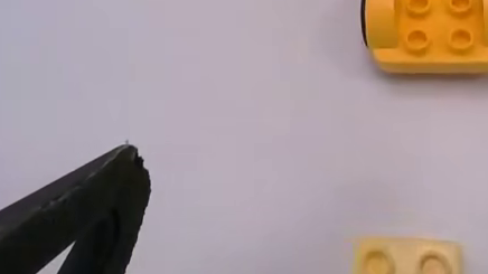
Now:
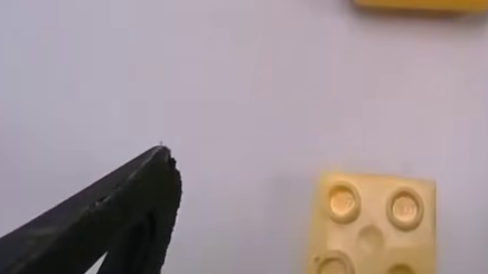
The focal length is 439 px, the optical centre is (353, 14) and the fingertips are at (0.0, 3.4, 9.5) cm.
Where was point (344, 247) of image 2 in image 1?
out of view
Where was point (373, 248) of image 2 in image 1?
out of view
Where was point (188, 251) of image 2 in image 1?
out of view
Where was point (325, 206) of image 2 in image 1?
[362, 272]
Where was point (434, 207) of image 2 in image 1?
[460, 268]
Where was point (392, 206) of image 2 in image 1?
[421, 268]
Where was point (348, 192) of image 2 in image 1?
[382, 258]
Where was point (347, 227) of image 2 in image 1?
out of view
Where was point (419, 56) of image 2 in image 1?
[442, 117]
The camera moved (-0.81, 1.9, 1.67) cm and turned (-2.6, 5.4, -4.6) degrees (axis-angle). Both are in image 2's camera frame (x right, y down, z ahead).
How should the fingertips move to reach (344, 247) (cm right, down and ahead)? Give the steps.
In image 1: out of view, so can't triangulate
Depth by eye ≈ 10.9 cm
Right of the camera = (x − centre x) × depth / focal length = (344 − 353) × 10.9 / 439 = -0.2 cm
Down from the camera = (y − centre y) × depth / focal length = (247 − 14) × 10.9 / 439 = 5.8 cm
Offset = (right, down, depth) − fingertips = (-0.2, 5.8, 10.9) − (0.0, 3.4, 9.5) = (-0.2, 2.4, 1.4) cm
Between the fingers? no
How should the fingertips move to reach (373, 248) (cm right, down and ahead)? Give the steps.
In image 1: out of view, so can't triangulate
Depth by eye ≈ 10.8 cm
Right of the camera = (x − centre x) × depth / focal length = (373 − 353) × 10.8 / 439 = 0.5 cm
Down from the camera = (y − centre y) × depth / focal length = (248 − 14) × 10.8 / 439 = 5.8 cm
Offset = (right, down, depth) − fingertips = (0.5, 5.8, 10.8) − (0.0, 3.4, 9.5) = (0.5, 2.4, 1.3) cm
Between the fingers? no
